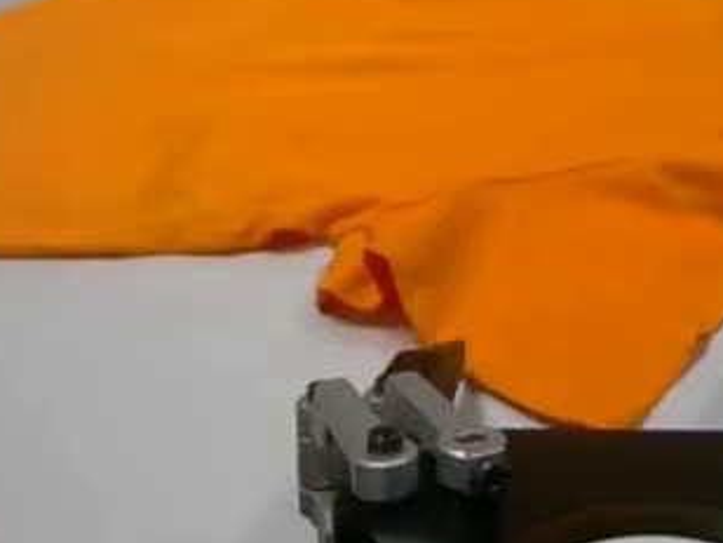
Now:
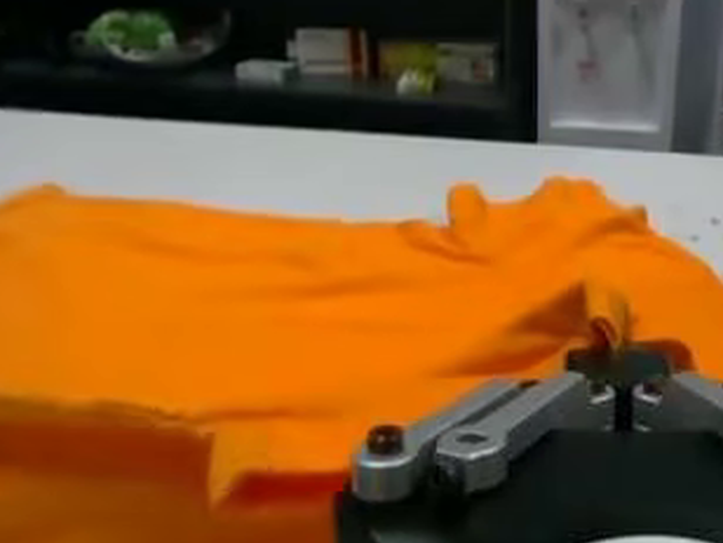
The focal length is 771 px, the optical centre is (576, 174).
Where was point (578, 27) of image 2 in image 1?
out of view
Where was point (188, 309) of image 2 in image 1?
[220, 65]
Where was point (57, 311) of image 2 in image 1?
[88, 74]
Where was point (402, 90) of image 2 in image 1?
out of view
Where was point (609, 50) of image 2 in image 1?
out of view
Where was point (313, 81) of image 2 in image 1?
out of view
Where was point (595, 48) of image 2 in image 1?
out of view
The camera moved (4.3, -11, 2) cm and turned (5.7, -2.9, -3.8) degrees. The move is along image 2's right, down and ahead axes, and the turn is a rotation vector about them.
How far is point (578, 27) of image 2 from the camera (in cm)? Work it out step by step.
In image 1: out of view, so can't triangulate
Estimated depth ≈ 163.6 cm
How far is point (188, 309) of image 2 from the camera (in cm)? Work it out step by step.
In image 1: (220, 65)
Lens distortion: small
With the camera's turn undone = (220, 65) rotated by (-5.7, 2.9, 3.8) degrees = (275, 123)
Shift in y = 123 - 309 = -186 px
Pixels from centre = 123 - 174 = -51 px
Depth = (focal length · move down - pixels from centre · move ahead) / shift = (771 · (-11) - (-51) · 2) / (-186) = (-8481 - (-102)) / (-186) = -8379 / (-186) = 45.0 cm
